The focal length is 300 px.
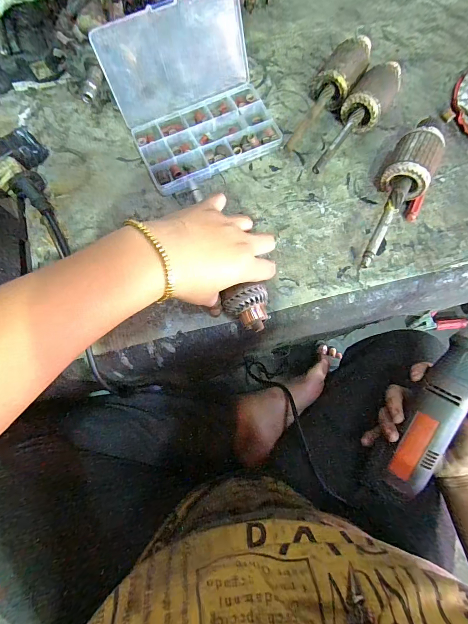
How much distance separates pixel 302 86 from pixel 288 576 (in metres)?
0.54

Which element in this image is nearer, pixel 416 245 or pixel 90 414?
pixel 416 245

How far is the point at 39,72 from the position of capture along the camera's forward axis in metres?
0.40

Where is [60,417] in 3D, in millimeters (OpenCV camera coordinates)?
(-219, 134, 384)

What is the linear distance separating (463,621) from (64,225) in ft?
1.59

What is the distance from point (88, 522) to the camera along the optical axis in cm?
37.2

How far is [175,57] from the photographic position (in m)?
0.36

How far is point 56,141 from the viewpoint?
39.7cm

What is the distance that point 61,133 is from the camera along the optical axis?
15.78 inches

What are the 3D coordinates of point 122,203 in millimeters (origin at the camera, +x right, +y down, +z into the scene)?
(-140, -137, 381)

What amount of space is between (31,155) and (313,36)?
430 millimetres

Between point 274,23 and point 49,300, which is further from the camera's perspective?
point 274,23

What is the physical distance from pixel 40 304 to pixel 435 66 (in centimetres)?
59.1

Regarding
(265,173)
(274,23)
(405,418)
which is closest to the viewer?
(405,418)

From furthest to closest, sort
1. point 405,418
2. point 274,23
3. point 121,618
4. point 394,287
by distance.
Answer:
point 274,23
point 394,287
point 405,418
point 121,618

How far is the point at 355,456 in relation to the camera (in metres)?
0.38

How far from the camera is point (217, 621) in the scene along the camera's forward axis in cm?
17.5

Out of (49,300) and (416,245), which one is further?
(416,245)

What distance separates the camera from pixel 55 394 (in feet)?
1.26

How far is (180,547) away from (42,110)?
0.53m

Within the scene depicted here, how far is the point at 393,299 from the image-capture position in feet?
1.20

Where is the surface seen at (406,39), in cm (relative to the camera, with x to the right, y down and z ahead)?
(25.4, -40.1, 44.7)

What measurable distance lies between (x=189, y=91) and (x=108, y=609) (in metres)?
0.51
